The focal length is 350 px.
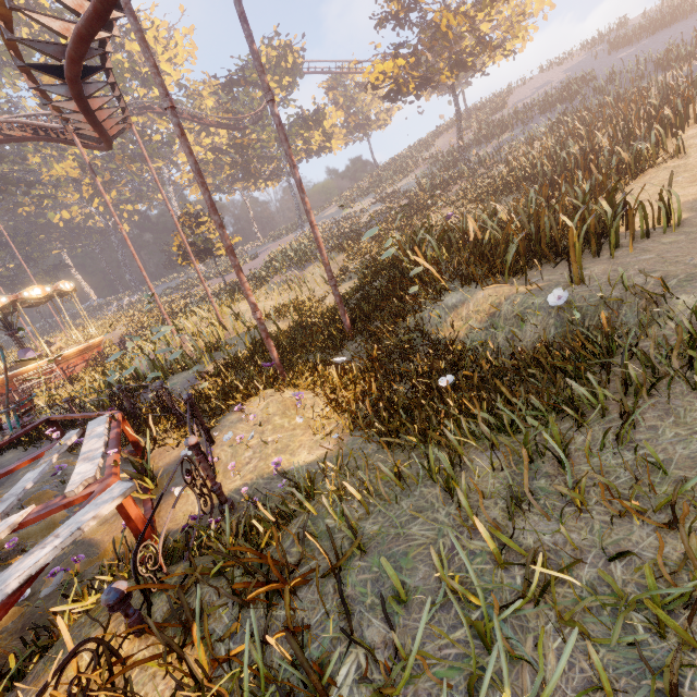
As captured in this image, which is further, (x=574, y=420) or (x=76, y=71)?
(x=76, y=71)

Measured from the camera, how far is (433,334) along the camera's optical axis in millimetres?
6469

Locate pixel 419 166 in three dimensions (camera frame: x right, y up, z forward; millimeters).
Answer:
(8571, 21919, 41875)

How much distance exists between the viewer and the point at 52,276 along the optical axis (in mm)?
53312

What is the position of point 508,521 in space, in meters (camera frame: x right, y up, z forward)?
(0.98, -1.06, 2.13)

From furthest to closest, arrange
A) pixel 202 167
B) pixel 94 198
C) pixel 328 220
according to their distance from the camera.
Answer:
1. pixel 94 198
2. pixel 202 167
3. pixel 328 220

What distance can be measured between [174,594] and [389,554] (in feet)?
5.17

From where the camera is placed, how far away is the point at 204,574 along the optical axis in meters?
2.62

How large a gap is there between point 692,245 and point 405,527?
20.4 ft

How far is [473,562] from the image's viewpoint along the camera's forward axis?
6.48 ft

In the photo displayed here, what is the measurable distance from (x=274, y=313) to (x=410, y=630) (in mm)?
14344

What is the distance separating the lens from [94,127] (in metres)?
12.0

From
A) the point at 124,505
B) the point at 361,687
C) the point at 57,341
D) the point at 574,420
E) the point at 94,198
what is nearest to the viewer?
the point at 361,687

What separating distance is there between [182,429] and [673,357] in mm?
7748

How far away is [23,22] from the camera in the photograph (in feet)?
144

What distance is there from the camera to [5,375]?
4980 millimetres

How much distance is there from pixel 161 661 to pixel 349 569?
1305mm

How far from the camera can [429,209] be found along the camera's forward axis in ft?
69.6

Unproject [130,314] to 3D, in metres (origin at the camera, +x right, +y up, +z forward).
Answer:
(-21.60, 3.39, 34.47)

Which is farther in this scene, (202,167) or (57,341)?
(202,167)

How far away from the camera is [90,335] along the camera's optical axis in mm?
29531

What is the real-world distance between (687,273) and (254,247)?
60681mm

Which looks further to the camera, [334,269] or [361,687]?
[334,269]
